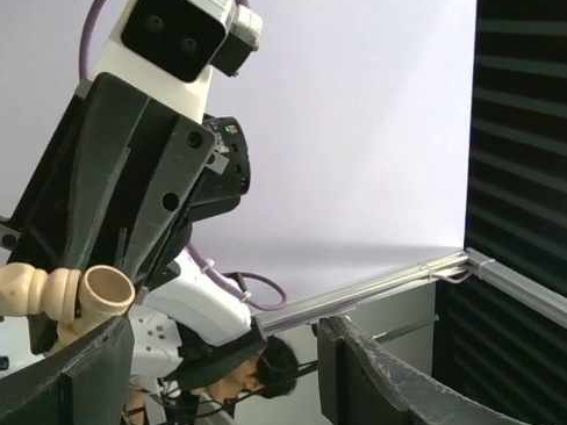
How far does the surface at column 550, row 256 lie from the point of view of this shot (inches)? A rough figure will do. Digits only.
107
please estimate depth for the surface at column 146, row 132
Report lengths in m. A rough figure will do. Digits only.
0.23
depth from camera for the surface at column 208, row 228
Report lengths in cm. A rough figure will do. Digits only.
80
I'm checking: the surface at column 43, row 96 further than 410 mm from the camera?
yep
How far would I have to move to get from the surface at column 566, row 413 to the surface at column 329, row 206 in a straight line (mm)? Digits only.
2778
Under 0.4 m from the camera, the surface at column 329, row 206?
nope
